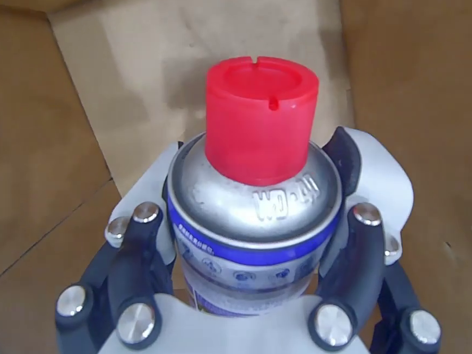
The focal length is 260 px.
the red cap at (259, 119) width across = 1.2 in
